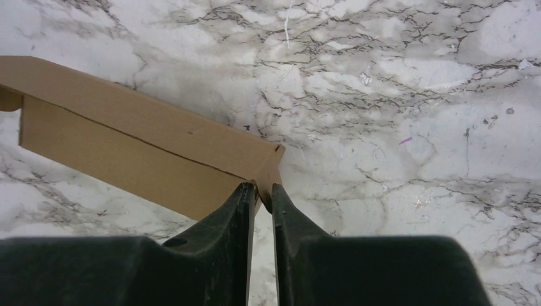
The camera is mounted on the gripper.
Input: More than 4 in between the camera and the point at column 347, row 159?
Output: yes
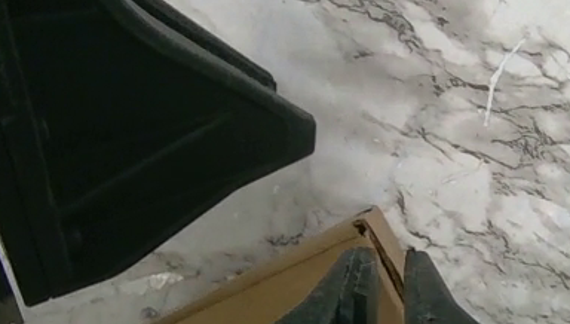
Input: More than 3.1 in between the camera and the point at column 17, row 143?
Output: yes
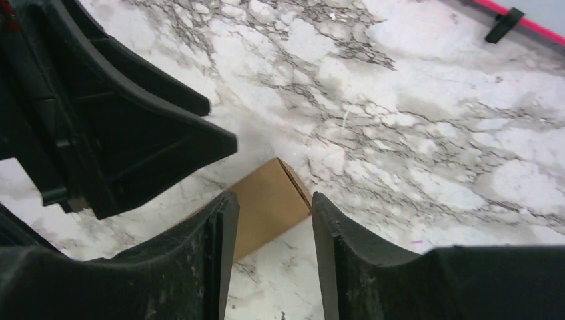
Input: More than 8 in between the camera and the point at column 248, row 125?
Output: yes
